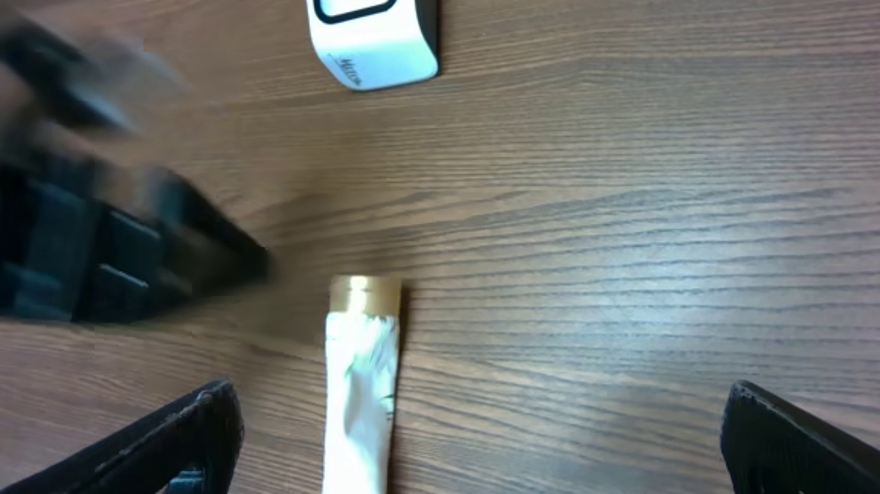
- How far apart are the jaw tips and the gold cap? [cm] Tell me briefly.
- About 24.7 cm straight-line.
